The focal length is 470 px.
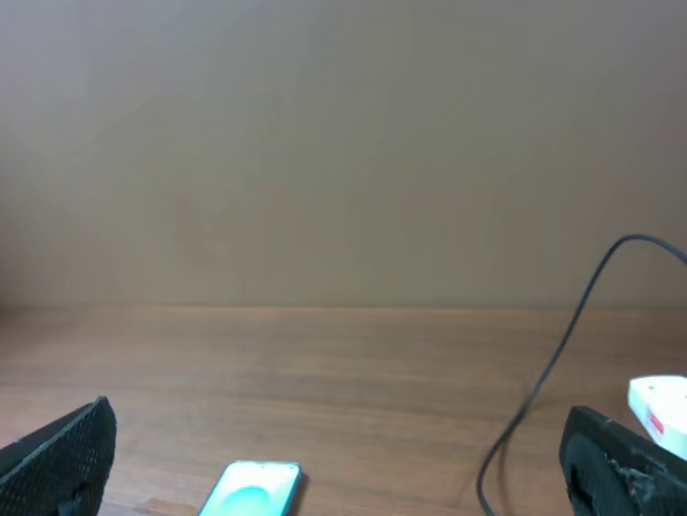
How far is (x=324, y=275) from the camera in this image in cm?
69.9

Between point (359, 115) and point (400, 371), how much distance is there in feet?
1.062

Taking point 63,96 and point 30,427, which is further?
point 63,96

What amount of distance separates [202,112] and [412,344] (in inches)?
17.28

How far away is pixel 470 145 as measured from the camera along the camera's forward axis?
570mm

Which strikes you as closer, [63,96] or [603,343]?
[603,343]

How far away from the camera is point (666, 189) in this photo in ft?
1.711

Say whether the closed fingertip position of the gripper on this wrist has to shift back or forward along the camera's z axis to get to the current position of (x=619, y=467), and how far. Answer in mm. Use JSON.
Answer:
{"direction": "back", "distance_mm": 19}

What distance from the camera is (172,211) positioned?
2.445 ft

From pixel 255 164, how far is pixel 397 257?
0.799 ft

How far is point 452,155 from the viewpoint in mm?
581

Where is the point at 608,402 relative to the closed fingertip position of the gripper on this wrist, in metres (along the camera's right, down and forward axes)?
(0.239, 0.095, 0.321)

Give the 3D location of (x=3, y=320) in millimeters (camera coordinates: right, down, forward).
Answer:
(-655, 120, 880)

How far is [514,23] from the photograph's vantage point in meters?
0.510

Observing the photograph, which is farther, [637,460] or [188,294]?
[188,294]

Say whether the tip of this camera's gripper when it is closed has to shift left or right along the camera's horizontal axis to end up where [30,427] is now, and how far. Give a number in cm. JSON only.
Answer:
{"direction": "left", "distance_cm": 34.7}

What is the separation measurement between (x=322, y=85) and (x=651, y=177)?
1.326 ft

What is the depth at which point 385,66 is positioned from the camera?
0.568 meters

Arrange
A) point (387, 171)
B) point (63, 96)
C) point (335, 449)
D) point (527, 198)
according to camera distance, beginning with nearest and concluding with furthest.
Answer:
point (335, 449), point (527, 198), point (387, 171), point (63, 96)

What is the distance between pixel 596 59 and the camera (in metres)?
0.499

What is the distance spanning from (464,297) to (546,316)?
10.7 centimetres

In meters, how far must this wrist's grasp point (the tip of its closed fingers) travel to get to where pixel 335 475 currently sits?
0.321

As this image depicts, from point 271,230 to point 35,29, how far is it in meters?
0.482

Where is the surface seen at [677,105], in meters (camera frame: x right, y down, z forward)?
(0.355, -0.162, 0.491)

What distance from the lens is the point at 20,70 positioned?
29.21 inches

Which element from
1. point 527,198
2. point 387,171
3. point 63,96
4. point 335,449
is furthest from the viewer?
point 63,96

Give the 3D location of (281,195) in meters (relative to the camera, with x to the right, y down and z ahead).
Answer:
(-0.090, -0.090, 0.675)
